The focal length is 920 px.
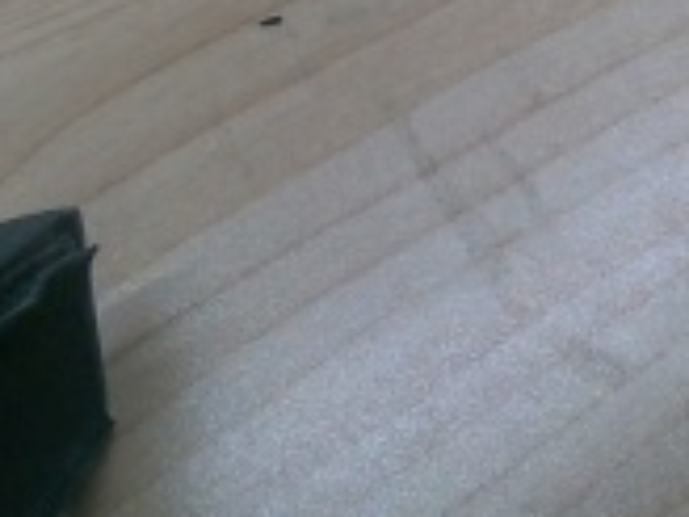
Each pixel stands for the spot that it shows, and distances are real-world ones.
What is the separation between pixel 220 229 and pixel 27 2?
45 mm

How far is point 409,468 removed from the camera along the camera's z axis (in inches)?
3.83

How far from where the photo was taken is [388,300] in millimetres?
104

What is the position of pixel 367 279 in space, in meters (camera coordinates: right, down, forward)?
(0.003, 0.002, 0.106)

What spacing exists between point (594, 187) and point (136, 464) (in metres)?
0.060

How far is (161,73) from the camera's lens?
0.119m

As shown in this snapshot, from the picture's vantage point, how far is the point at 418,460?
0.098m

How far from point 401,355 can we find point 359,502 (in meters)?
0.016

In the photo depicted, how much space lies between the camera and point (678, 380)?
9.7cm

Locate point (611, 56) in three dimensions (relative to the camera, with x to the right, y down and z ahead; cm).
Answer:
(3.4, -2.6, 11.3)

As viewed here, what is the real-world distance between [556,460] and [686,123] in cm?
4.4

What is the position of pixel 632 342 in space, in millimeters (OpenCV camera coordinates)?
(32, 9, 99)

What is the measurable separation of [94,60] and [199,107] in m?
0.016

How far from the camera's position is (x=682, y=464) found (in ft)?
0.308

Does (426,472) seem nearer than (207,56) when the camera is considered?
Yes

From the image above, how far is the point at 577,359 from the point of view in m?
0.099

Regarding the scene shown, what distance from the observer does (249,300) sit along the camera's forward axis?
0.349 feet

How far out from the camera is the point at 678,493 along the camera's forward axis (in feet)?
0.305

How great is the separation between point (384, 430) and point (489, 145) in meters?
0.036
